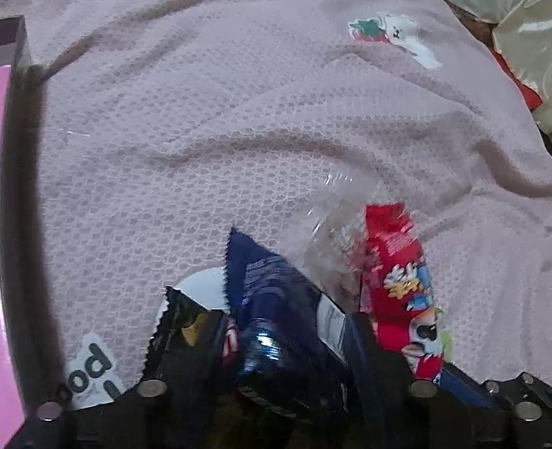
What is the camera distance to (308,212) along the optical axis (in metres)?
0.163

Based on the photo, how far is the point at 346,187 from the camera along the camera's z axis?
17.3cm

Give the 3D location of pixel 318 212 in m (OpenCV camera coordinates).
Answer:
(0.020, -0.005, 0.164)

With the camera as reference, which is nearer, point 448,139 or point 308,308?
point 308,308

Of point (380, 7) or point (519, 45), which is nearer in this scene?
point (380, 7)

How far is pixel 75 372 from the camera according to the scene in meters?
0.116

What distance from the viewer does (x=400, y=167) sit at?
194mm

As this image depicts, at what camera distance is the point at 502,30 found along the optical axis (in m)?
1.015

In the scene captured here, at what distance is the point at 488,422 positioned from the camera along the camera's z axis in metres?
0.061

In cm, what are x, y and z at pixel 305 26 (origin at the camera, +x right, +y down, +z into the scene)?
(2.1, -14.6, 23.4)

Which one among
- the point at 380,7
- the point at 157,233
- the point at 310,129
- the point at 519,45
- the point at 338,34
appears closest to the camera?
the point at 157,233

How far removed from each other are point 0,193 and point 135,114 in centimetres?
8.0

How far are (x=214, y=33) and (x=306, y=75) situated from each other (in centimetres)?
6.8

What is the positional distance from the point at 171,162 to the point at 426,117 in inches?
6.07

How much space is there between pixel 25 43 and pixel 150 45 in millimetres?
78

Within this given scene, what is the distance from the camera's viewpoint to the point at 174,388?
0.076m

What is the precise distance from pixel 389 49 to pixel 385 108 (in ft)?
0.251

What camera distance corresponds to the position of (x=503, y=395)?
11.5cm

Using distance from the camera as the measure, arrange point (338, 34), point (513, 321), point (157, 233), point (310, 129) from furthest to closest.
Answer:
point (338, 34), point (513, 321), point (310, 129), point (157, 233)

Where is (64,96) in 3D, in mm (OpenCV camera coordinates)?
(-115, -69, 159)

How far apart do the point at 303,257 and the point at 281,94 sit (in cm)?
9.6

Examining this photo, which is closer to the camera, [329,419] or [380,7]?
[329,419]

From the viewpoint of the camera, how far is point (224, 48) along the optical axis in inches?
7.93
